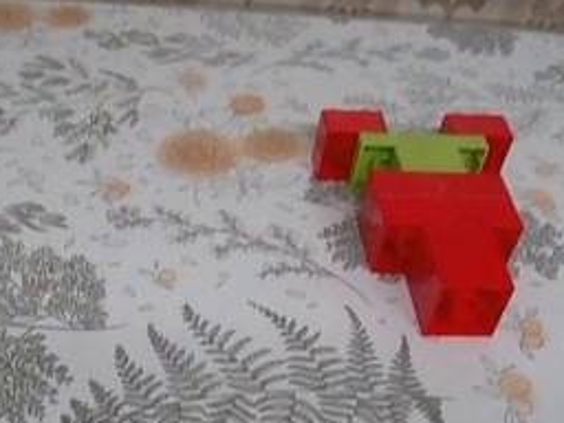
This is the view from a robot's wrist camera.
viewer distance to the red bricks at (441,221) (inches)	15
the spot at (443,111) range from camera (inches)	20
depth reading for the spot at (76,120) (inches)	18
